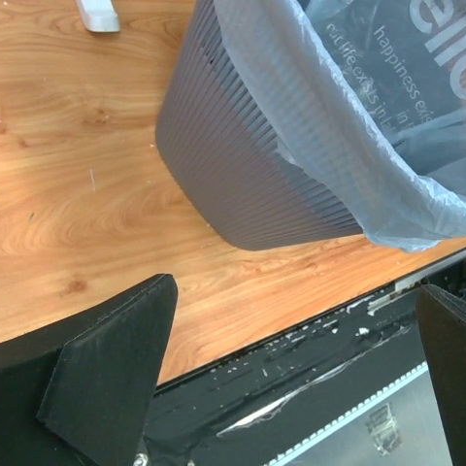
Pushing the trash bag at pixel 421,101 from its right side in the image, would it travel toward the middle or the edge of the photo?
Answer: the middle
If x were measured rightward from the left edge, which of the trash bag at pixel 421,101 and the image centre would have the higher x, the centre or the object?
Answer: the object
